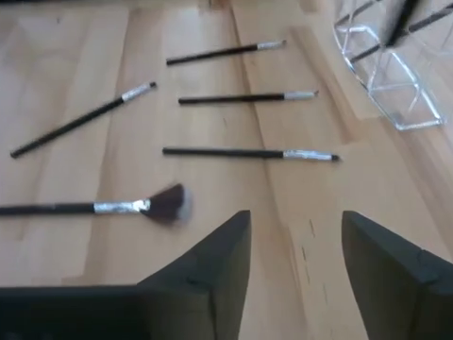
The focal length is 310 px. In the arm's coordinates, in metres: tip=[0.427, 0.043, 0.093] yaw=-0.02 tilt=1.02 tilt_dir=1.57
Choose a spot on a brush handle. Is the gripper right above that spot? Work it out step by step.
Brush handle: pixel (61, 208)
Spot straight below the gripper: (289, 303)
Error right in the picture ≈ -0.168 m
Error up in the picture ≈ 0.064 m
Picture right, in the arm's axes = (cos(yaw), sin(yaw)) = (cos(-0.02), sin(-0.02)) = (1.000, -0.020)
Picture up, in the arm's axes = (-sin(yaw), cos(yaw)) = (0.020, 1.000)
Move = error right × picture right + error up × picture up = -0.168 × (1.000, -0.020) + 0.064 × (0.020, 1.000) = (-0.167, 0.067) m
Target = tip + move = (0.427, 0.043) + (-0.167, 0.067) = (0.260, 0.110) m
Length of the move = √((-0.167)² + 0.067²) = 0.180 m
Lined up (within 0.02 m)? 0.180 ≥ 0.02, so no
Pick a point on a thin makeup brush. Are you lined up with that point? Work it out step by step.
Thin makeup brush: pixel (269, 45)
Spot straight below the gripper: (289, 303)
Error right in the picture ≈ -0.016 m
Error up in the picture ≈ 0.281 m
Picture right, in the arm's axes = (cos(yaw), sin(yaw)) = (cos(-0.02), sin(-0.02)) = (1.000, -0.020)
Picture up, in the arm's axes = (-sin(yaw), cos(yaw)) = (0.020, 1.000)
Move = error right × picture right + error up × picture up = -0.016 × (1.000, -0.020) + 0.281 × (0.020, 1.000) = (-0.010, 0.281) m
Target = tip + move = (0.427, 0.043) + (-0.010, 0.281) = (0.417, 0.324) m
Length of the move = √((-0.010)² + 0.281²) = 0.281 m
Lined up (within 0.02 m)? 0.281 ≥ 0.02, so no
